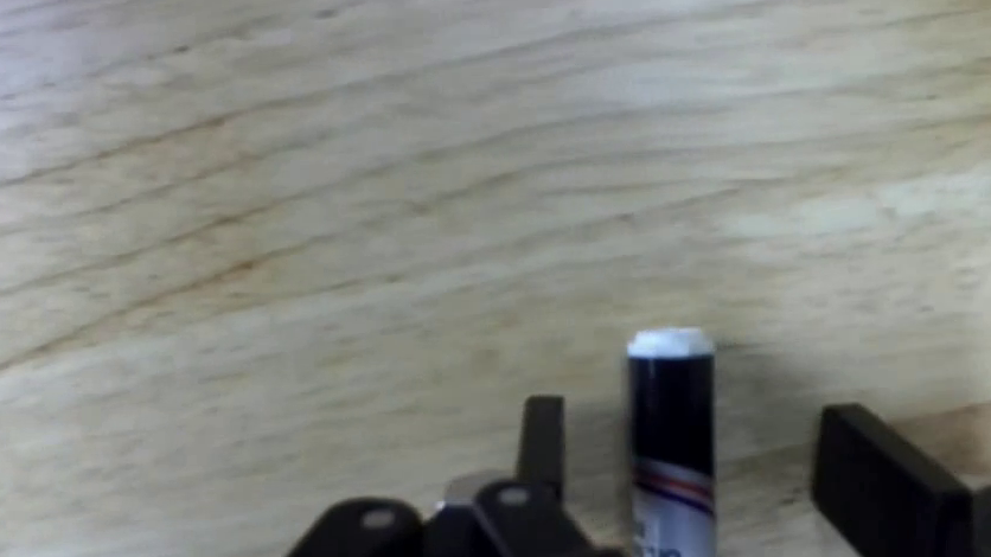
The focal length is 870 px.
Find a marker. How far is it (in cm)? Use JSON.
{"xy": [671, 353], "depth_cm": 16.0}
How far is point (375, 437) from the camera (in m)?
0.172
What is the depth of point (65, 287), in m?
0.172
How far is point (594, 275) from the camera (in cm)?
16.8
